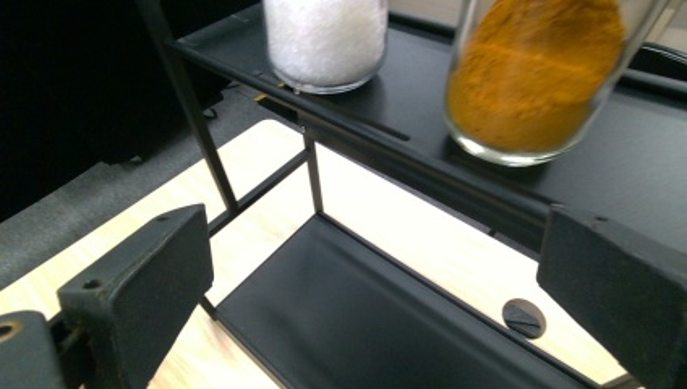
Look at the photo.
How far away from the viewer does point (473, 266) sit? Answer in a sentence.
=> The depth is 45.8cm.
how much further is point (457, 274) than point (579, 242) from the cam
Tell me briefly.
=> Roughly 36.9cm.
Can you tell how far point (585, 305) is from the camera? Answer in a sentence.
=> It's about 8.0cm away.
Please estimate how far point (645, 337) lies from point (585, 305). Tell me briefly.
=> 1.4cm
